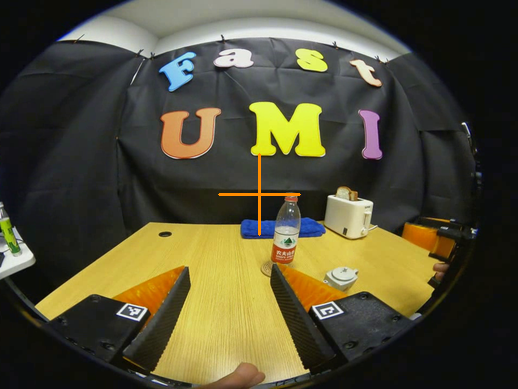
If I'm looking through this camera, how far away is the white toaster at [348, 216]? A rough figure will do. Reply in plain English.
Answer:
23 in.
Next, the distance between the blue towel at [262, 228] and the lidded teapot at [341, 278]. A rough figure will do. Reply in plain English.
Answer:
Around 17 in, point to point.
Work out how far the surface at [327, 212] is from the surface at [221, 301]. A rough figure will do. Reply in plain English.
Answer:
Roughly 24 in.
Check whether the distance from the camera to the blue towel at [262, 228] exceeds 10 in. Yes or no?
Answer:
Yes.
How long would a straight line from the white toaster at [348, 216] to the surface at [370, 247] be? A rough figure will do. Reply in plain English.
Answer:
Somewhere around 7 in.
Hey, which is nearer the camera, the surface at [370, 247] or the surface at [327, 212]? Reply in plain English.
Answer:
Closer: the surface at [370, 247]
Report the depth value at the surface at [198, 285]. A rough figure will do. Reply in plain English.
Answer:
12 in or so.
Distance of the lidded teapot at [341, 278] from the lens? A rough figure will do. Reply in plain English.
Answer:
Looks like 10 in.
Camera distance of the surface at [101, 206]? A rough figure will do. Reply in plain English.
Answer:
It's 20 in away.
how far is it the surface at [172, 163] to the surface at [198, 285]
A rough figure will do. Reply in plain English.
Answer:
Straight line: 23 in.
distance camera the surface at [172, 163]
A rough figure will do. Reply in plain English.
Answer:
Approximately 27 in.
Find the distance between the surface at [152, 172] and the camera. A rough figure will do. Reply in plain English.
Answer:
Looks like 26 in.
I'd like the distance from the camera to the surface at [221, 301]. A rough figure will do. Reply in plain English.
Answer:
Close to 10 in.
